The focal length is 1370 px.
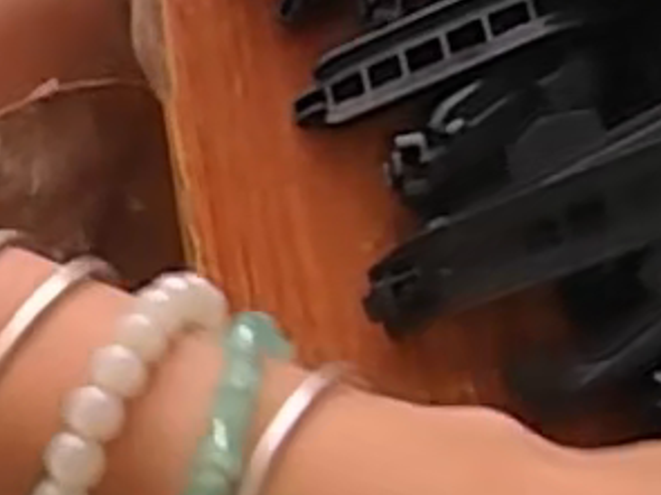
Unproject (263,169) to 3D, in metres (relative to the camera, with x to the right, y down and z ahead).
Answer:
(-0.015, -0.017, 0.304)

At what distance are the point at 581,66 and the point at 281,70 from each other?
0.223ft

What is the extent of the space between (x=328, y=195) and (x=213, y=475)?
0.394 feet

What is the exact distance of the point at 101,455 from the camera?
0.643 ft

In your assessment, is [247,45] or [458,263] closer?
[458,263]

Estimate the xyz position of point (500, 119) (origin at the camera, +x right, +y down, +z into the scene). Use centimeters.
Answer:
(3.4, -2.6, 28.2)

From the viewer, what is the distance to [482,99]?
28.4 centimetres

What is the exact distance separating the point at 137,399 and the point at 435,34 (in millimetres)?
126

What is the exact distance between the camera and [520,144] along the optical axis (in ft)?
0.921

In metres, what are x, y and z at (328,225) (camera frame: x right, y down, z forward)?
(-0.001, -0.005, 0.298)

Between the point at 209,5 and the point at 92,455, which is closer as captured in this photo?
the point at 92,455

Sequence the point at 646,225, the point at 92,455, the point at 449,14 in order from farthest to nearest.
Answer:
the point at 449,14
the point at 646,225
the point at 92,455

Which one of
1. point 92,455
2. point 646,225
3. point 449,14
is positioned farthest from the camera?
point 449,14

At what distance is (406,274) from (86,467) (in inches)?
3.74

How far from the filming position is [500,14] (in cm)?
29.0

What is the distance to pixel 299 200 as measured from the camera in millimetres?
301

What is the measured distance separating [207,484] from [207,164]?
128 mm

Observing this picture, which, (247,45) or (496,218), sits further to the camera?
(247,45)

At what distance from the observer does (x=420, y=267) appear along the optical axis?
0.890 ft

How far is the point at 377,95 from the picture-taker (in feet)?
0.968

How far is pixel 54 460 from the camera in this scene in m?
0.194

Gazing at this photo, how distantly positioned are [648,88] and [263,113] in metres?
0.083

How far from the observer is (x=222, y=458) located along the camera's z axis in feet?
0.616
